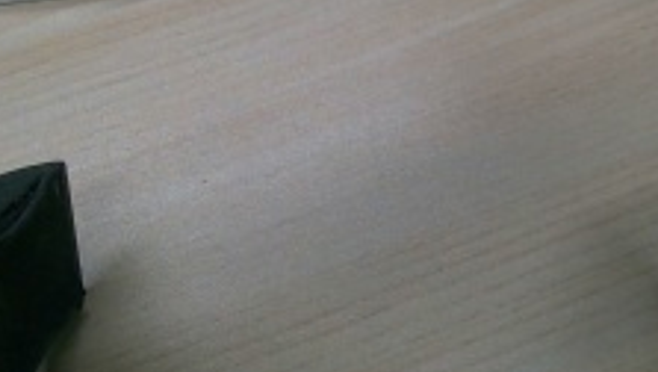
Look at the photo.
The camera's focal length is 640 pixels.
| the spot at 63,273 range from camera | 8.4 cm |
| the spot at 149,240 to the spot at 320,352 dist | 3.4 cm |
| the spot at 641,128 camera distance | 11.4 cm |
